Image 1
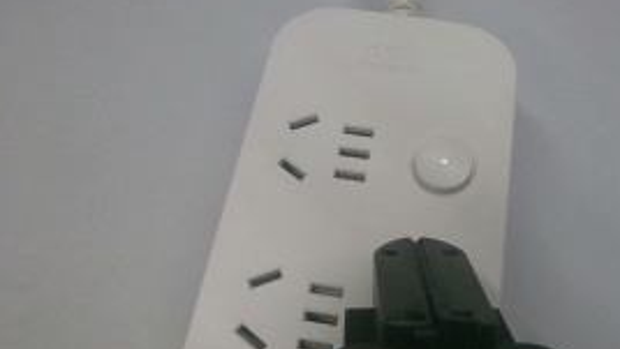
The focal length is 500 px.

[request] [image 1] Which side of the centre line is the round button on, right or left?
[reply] Right.
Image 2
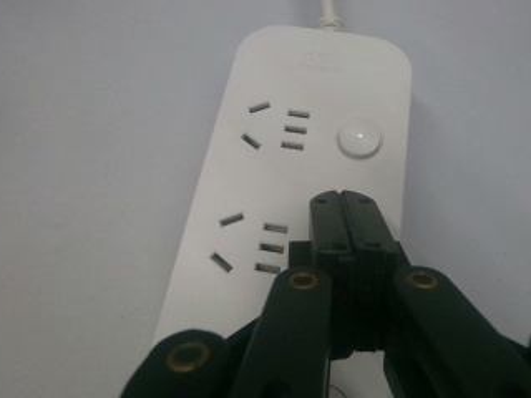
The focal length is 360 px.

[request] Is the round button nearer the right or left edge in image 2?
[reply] Right.
